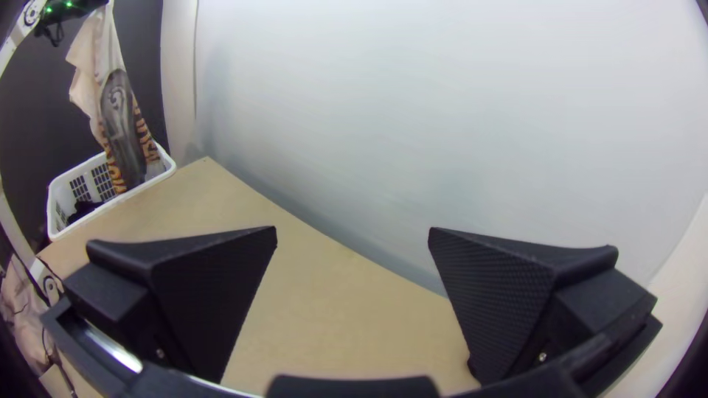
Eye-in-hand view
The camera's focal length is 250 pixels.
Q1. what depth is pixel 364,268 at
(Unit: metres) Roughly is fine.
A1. 0.54 metres.

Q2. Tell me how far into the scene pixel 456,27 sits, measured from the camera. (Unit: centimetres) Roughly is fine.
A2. 40 centimetres.

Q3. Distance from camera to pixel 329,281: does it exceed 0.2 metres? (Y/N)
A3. Y.

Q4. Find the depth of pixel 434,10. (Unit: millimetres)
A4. 411 millimetres.

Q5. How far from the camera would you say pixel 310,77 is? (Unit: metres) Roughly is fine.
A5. 0.62 metres.

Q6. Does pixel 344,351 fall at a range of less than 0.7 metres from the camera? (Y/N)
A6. Y.

